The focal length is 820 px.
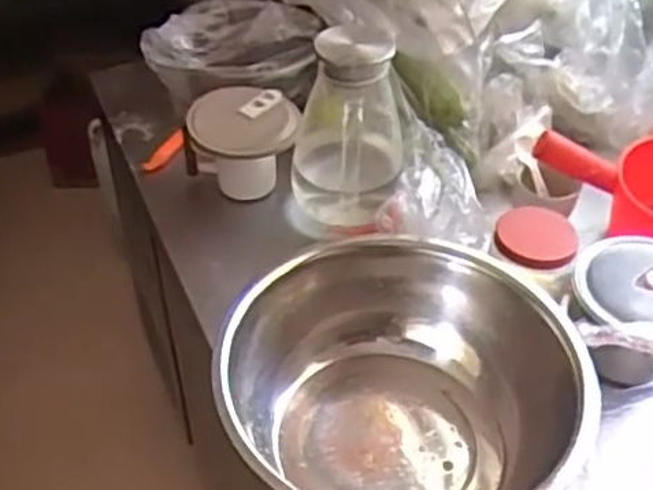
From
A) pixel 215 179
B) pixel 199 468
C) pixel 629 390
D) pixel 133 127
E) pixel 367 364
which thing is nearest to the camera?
pixel 629 390

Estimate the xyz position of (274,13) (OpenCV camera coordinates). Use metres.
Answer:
(-0.079, -0.347, 1.230)

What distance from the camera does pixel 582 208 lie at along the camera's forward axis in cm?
103.1

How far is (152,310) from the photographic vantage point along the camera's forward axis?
1.534m

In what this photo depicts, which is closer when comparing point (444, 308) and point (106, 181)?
point (444, 308)

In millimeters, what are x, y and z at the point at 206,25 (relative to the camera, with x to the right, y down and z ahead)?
(-176, -320, 1190)

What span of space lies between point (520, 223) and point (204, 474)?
92.0 cm

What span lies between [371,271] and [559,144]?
290 mm

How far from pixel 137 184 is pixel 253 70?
229mm

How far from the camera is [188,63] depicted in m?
1.163

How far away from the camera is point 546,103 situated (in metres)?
1.125

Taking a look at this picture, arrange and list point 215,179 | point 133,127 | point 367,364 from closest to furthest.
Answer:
point 367,364 → point 215,179 → point 133,127

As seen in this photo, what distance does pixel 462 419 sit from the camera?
34.24 inches

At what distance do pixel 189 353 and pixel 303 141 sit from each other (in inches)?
22.95

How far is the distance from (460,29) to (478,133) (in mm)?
140

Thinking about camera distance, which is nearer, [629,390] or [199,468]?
[629,390]

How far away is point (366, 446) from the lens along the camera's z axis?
0.808m

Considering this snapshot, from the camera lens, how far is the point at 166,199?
3.724ft

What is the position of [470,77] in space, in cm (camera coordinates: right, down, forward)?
(18.9, -22.2, 110.6)

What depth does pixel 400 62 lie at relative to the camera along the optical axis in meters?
1.093

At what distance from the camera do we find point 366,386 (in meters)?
0.888

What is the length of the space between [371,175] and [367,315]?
278mm
